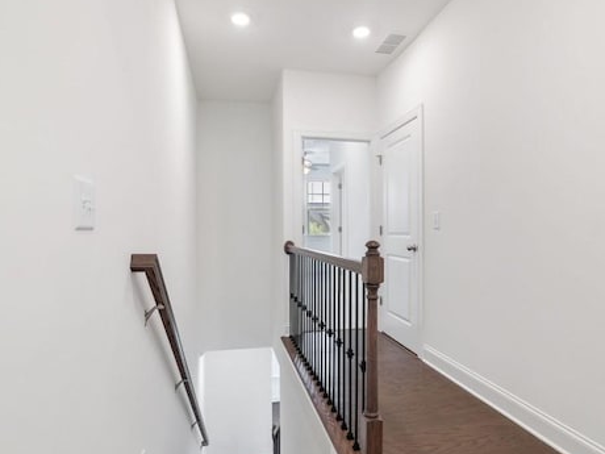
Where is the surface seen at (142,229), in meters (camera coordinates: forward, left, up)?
(1.71, 0.73, -0.01)

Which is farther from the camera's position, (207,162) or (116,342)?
(207,162)

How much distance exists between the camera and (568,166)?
1718mm

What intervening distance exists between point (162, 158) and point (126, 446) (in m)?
1.51

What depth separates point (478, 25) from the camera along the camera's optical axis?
2331 mm

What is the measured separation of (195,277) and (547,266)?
140 inches

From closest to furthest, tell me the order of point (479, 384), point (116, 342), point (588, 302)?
point (116, 342) < point (588, 302) < point (479, 384)

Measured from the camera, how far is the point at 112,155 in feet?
4.03

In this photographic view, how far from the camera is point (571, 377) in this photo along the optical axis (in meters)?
1.69

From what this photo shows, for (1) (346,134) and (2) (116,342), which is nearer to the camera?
(2) (116,342)

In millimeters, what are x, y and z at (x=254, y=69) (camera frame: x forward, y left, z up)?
(3802, 491, 1633)

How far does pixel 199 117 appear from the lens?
4.73 meters

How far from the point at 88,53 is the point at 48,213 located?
1.60 ft

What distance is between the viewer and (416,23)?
289 centimetres

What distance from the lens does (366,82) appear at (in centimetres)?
389

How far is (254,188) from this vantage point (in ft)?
16.0

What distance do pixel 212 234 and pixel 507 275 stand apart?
355cm

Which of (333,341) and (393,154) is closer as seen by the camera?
(333,341)

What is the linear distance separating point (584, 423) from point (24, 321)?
7.01 feet

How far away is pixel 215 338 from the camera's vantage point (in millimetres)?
4741

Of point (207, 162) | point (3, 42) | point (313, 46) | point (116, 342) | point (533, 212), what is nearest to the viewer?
point (3, 42)

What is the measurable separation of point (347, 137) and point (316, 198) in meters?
3.96

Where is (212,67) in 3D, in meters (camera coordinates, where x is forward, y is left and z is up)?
(3.80, 0.92, 1.64)
